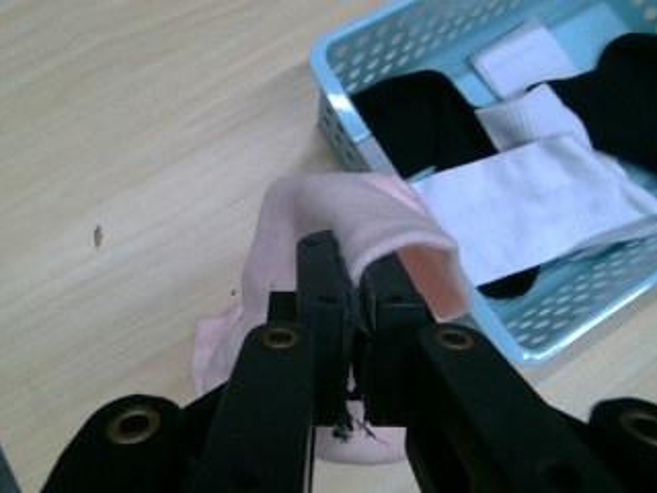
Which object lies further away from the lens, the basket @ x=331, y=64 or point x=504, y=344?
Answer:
the basket @ x=331, y=64
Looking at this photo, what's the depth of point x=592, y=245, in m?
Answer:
0.315 m
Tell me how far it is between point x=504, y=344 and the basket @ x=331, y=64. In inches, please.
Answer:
7.4 in
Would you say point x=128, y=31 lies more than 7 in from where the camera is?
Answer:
yes
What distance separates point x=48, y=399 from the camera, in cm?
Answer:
27.2 cm
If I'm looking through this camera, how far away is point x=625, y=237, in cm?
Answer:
30.8 cm
